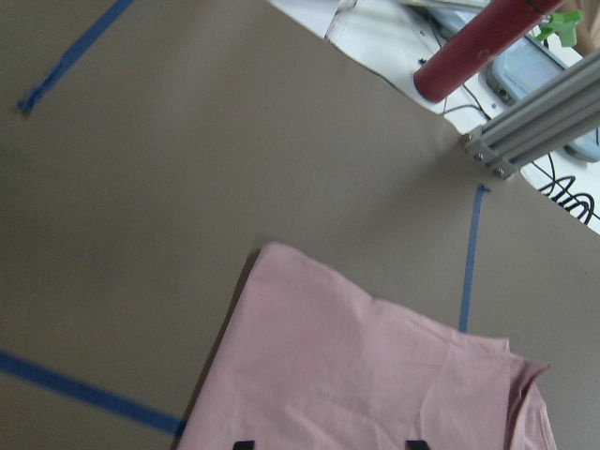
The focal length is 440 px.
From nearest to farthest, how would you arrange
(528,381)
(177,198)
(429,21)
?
1. (177,198)
2. (528,381)
3. (429,21)

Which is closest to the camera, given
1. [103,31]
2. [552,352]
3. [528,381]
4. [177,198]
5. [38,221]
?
[38,221]

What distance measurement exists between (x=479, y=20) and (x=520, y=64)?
30.8 centimetres

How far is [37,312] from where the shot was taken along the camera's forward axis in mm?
253

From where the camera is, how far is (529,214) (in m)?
0.524

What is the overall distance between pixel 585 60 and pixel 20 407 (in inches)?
20.02

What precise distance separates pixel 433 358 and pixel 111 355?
0.258m

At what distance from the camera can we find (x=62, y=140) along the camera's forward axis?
0.296 meters

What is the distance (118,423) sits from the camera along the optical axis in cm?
25.1

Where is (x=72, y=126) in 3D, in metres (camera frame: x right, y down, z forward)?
(-0.158, -0.071, 0.303)

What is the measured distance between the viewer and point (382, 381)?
34.4cm

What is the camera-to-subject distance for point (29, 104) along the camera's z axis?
0.966 feet

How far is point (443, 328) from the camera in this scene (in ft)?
1.295

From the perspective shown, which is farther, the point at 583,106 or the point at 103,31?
the point at 583,106

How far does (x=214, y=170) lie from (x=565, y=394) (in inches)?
16.15

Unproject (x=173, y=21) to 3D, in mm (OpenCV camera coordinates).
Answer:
(-110, -180, 379)

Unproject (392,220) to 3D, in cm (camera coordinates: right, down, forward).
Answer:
(8.7, -0.6, 41.4)

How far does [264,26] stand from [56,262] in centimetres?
29.6

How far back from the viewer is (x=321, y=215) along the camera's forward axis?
0.377 metres

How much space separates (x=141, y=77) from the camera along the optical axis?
343 mm

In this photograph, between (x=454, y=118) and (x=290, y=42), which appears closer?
(x=290, y=42)

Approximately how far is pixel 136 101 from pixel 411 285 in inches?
10.91

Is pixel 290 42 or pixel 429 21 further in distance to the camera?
pixel 429 21
